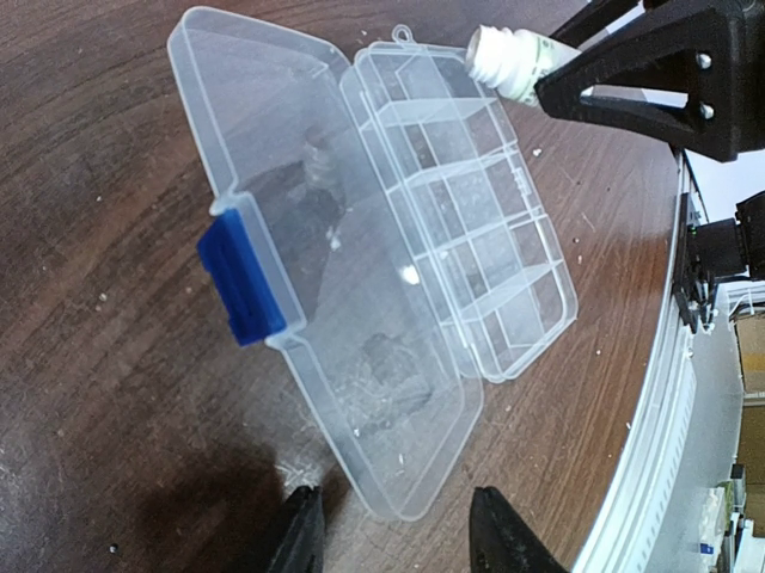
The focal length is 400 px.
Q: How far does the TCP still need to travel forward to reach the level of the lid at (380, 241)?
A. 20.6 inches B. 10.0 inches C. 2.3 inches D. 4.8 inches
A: C
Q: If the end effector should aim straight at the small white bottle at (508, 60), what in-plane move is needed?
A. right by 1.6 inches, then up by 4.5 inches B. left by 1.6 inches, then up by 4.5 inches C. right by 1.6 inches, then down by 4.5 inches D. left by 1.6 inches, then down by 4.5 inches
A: A
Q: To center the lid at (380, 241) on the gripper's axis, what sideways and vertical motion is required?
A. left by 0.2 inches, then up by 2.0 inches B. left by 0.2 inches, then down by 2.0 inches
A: A
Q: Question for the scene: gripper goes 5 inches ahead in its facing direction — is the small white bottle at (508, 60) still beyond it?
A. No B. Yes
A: A
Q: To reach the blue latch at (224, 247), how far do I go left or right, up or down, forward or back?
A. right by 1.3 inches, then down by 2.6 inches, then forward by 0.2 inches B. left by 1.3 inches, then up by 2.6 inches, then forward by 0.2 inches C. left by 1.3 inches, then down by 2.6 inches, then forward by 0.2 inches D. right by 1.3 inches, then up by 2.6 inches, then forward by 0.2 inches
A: B
